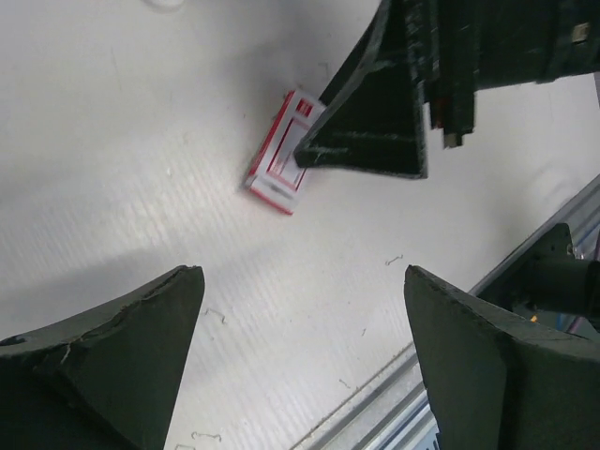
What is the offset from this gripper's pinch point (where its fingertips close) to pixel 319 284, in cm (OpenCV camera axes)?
(1.4, 2.4, 12.7)

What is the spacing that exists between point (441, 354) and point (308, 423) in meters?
0.200

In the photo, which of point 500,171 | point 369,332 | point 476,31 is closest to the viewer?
point 476,31

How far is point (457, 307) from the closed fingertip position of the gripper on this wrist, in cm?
6.7

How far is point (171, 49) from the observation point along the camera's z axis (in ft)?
0.718

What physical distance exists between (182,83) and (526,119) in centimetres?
39.0

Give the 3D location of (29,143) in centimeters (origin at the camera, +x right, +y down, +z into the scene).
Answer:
(-13.7, -4.3, 18.4)

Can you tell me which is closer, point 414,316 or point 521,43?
point 414,316

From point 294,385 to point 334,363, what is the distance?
0.120ft

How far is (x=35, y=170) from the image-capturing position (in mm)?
185

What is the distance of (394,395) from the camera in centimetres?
32.0

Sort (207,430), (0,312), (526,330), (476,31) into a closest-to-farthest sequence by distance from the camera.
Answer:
(526,330), (476,31), (0,312), (207,430)

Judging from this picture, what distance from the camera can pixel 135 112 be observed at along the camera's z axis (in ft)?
0.686

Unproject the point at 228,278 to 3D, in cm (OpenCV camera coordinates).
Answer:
(-4.7, 3.3, 23.9)

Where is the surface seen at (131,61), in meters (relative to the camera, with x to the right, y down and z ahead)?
(-0.096, -0.095, 0.208)

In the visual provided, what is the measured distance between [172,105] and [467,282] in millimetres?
313

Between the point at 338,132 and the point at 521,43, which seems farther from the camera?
the point at 338,132

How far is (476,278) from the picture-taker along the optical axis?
376mm

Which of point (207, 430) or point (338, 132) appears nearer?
point (338, 132)

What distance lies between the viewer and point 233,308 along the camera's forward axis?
0.241 meters

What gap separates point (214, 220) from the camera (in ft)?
0.767

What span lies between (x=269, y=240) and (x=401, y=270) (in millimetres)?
131

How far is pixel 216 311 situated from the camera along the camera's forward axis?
0.772 feet

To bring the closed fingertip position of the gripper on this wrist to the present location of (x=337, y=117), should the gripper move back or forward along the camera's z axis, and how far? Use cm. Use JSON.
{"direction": "forward", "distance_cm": 4.6}

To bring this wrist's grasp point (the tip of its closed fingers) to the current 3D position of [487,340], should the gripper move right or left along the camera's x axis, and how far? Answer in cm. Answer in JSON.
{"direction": "right", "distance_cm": 4.0}

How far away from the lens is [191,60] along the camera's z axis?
0.740 ft

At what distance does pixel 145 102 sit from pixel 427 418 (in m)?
0.353
